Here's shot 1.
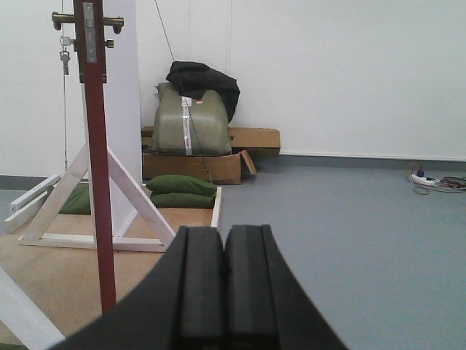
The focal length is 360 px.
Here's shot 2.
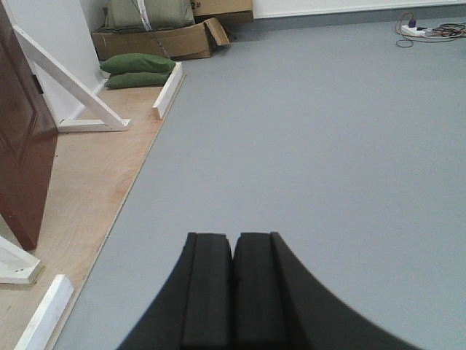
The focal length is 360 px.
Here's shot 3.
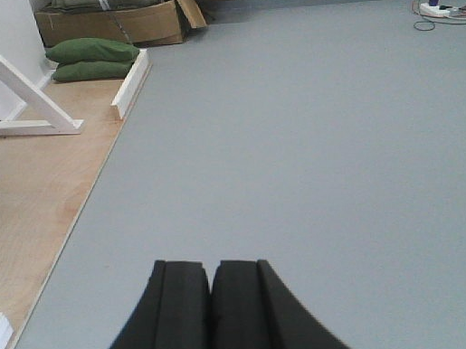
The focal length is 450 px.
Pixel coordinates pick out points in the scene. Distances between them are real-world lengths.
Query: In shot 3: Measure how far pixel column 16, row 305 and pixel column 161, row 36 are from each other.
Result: 1.97 m
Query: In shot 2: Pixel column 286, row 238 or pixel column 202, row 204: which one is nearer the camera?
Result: pixel column 286, row 238
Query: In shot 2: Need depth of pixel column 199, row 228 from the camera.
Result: 1.37 m
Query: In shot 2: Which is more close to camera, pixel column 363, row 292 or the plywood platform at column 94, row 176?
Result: pixel column 363, row 292
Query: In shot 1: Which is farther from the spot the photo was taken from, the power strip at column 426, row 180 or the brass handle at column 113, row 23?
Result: the power strip
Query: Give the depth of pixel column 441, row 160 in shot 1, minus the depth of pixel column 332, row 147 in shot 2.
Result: 1.54 m
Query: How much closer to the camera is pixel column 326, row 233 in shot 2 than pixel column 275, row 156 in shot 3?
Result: 0.46 m
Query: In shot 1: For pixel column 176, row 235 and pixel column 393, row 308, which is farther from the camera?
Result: pixel column 393, row 308
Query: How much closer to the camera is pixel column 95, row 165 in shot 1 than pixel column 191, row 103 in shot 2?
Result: 1.37 m
